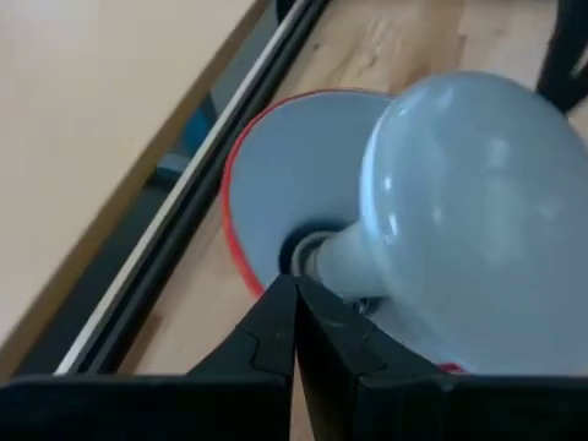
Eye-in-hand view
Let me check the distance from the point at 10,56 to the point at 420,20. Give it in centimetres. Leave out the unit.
50.1
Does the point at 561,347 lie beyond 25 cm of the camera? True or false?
False
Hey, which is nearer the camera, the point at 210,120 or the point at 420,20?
point at 210,120
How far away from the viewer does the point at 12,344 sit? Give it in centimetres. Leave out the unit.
26.2
